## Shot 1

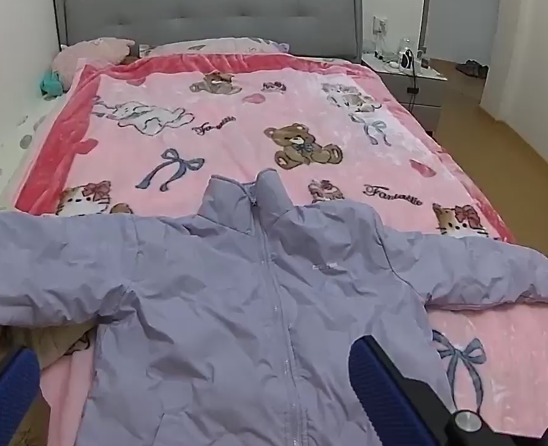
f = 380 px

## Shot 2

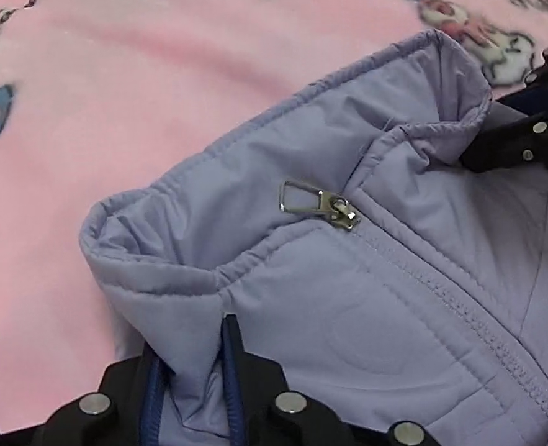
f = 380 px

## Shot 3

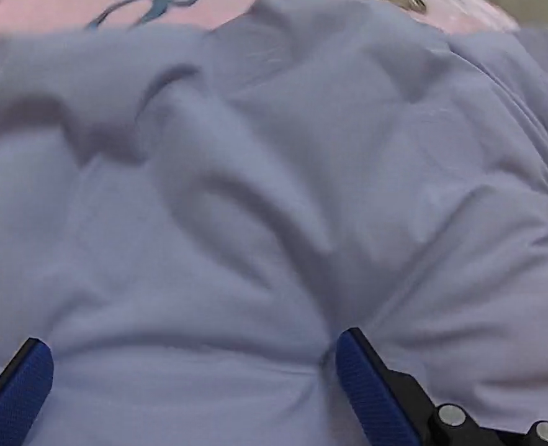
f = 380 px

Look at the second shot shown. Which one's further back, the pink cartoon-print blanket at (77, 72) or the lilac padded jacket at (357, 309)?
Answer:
the pink cartoon-print blanket
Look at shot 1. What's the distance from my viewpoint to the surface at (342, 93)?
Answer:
~53.7 inches
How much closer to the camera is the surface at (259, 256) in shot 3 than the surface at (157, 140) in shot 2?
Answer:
1.8 inches
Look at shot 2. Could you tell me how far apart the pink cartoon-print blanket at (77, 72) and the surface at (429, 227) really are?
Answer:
~8.3 inches
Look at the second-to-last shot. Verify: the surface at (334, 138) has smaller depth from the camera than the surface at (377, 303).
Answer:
no
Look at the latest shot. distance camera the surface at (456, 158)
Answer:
~5.4 inches
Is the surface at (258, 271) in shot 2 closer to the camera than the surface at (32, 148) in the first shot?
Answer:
yes
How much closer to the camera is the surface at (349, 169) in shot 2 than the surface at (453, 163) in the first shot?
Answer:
36.3 inches
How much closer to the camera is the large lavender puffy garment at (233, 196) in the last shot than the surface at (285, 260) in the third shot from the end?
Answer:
20.9 inches
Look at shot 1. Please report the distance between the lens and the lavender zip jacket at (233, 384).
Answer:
~17.7 inches
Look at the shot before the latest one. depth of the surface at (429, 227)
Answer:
~5.2 inches
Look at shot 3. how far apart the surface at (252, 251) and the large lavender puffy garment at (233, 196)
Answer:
~0.8 inches
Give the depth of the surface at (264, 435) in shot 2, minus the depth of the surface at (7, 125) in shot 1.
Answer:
-41.1 inches
